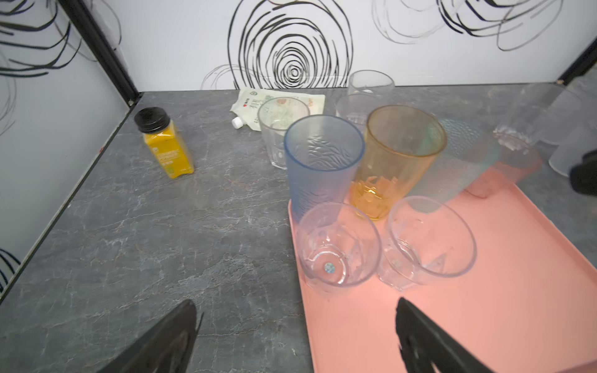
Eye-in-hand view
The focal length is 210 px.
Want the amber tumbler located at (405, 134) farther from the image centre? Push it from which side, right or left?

Left

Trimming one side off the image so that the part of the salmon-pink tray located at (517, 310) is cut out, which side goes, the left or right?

Right

